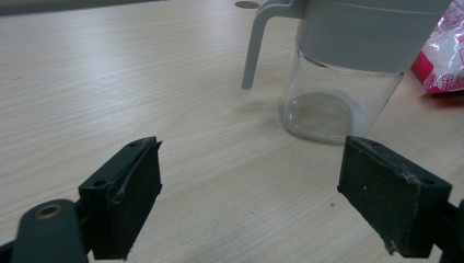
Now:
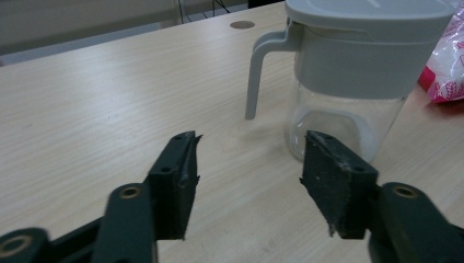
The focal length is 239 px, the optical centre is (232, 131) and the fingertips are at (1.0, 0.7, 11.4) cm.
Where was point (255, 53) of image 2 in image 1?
[257, 17]
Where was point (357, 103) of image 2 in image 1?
[356, 76]
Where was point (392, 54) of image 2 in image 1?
[395, 24]
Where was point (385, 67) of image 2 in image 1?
[386, 38]
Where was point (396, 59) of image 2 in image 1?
[398, 31]
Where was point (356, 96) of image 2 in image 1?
[356, 67]
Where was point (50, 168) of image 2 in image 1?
[39, 119]
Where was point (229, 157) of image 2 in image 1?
[221, 125]
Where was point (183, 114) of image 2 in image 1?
[179, 81]
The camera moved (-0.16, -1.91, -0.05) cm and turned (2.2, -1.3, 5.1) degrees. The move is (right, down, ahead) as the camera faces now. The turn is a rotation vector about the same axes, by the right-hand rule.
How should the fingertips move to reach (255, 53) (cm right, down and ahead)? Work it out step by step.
Match in image 1: (257, 17)
Lens distortion: small
Without the rotation = (257, 17) rotated by (-2.2, 1.3, -5.1) degrees = (252, 26)
Disparity in y = 26 - 53 = -27 px
Pixels from centre = 26 - 131 = -105 px
Depth = (focal length × move down - pixels from centre × move ahead) / disparity = (239 × (-1.91) - (-105) × (-0.05)) / (-27) = (-456.49 - 5.25) / (-27) = -461.74 / (-27) = 17.1 cm
Right of the camera = (x - centre x) × depth / focal length = (255 - 232) × 17.1 / 239 = 1.6 cm
Down from the camera = (y - centre y) × depth / focal length = (53 - 131) × 17.1 / 239 = -5.6 cm
From the fingertips = (right, down, depth) - fingertips = (1.6, -5.6, 17.1) - (1.0, 0.7, 11.4) = (0.6, -6.3, 5.7) cm
Would the fingertips close on that exact spot? no
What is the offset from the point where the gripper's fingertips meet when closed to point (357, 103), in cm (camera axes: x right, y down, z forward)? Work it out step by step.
Match in image 1: (356, 76)
Lens distortion: small
Without the rotation = (356, 76) rotated by (-2.2, 1.3, -5.1) degrees = (357, 74)
Disparity in y = 74 - 103 = -29 px
Pixels from centre = 74 - 131 = -57 px
Depth = (focal length × move down - pixels from centre × move ahead) / disparity = (239 × (-1.91) - (-57) × (-0.05)) / (-29) = (-456.49 - 2.85) / (-29) = -459.34 / (-29) = 15.8 cm
Right of the camera = (x - centre x) × depth / focal length = (357 - 232) × 15.8 / 239 = 8.3 cm
Down from the camera = (y - centre y) × depth / focal length = (103 - 131) × 15.8 / 239 = -1.9 cm
From the fingertips = (right, down, depth) - fingertips = (8.3, -1.9, 15.8) - (1.0, 0.7, 11.4) = (7.3, -2.6, 4.4) cm
Would the fingertips close on that exact spot? no
